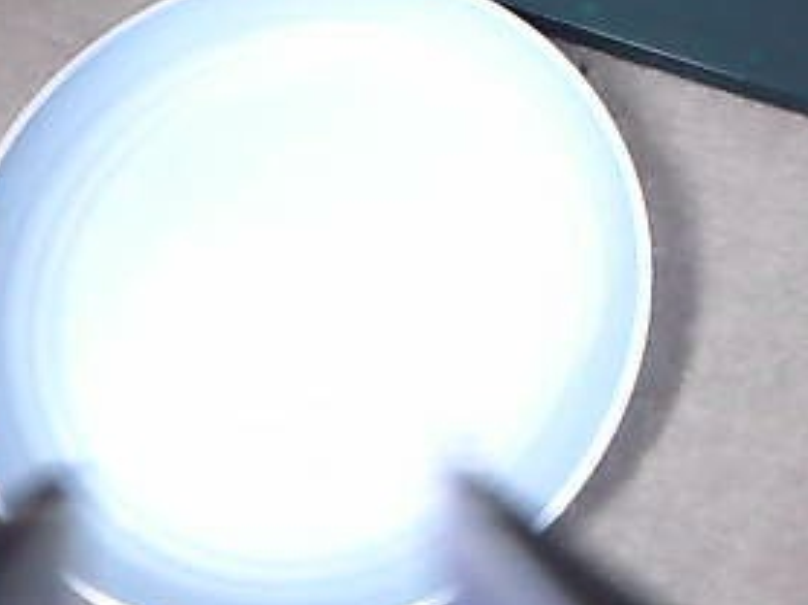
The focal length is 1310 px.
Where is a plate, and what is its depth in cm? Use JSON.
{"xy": [306, 248], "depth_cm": 38.2}
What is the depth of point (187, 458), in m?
0.37
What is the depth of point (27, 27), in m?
0.44
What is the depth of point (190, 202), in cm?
39.8
